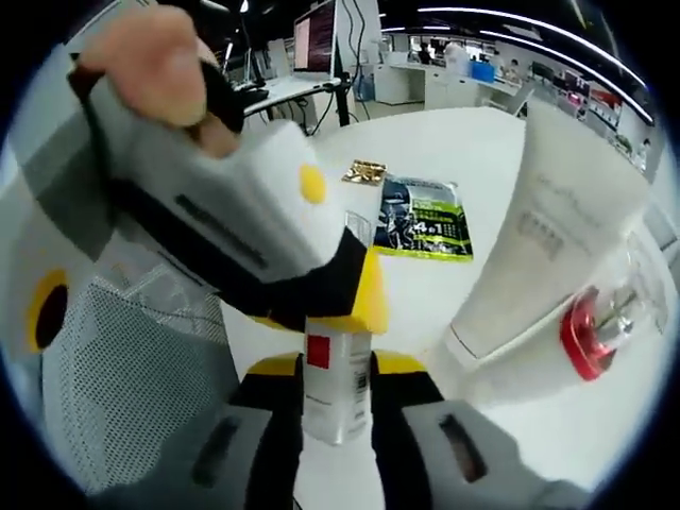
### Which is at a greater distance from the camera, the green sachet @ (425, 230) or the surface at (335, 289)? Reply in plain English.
Out of the green sachet @ (425, 230) and the surface at (335, 289), the one further from the camera is the green sachet @ (425, 230).

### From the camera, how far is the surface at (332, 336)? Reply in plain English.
The picture puts the surface at (332, 336) at a depth of 94mm.

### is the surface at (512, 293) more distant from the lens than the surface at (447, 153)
No.

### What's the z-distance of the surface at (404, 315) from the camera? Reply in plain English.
The surface at (404, 315) is at a depth of 194mm.

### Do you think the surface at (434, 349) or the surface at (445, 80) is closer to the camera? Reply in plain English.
Checking the surface at (434, 349) against the surface at (445, 80), the one with less depth is the surface at (434, 349).

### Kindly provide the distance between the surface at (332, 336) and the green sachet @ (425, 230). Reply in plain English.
The surface at (332, 336) and the green sachet @ (425, 230) are 203mm apart.

